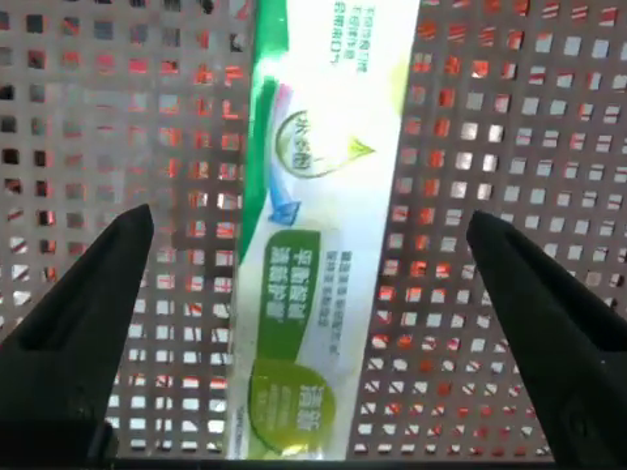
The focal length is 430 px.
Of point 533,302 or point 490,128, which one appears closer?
point 533,302

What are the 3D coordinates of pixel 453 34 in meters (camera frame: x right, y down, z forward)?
(0.050, -0.072, 0.157)

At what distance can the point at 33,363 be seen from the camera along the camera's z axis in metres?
0.07

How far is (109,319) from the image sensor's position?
0.297ft

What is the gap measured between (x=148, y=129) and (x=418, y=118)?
0.326 feet

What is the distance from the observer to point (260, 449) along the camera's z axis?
0.424 ft

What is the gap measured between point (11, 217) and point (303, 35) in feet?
0.42

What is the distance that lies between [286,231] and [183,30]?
0.267 feet

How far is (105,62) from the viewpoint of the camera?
0.466 ft

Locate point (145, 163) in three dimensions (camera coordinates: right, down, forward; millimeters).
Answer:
(-62, -26, 153)

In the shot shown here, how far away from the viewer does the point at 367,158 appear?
11.6 centimetres

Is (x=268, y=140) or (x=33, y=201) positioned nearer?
(x=268, y=140)

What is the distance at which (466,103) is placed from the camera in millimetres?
164

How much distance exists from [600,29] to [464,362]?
0.460ft

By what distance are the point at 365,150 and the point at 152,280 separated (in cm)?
10.1

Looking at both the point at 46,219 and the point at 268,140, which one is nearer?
the point at 268,140

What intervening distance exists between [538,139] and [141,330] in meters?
0.18

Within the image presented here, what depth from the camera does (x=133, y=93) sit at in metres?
0.15

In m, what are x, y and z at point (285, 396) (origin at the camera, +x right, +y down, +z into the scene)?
(-0.009, 0.048, 0.127)

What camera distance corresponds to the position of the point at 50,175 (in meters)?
0.15

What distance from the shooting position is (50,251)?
0.525ft
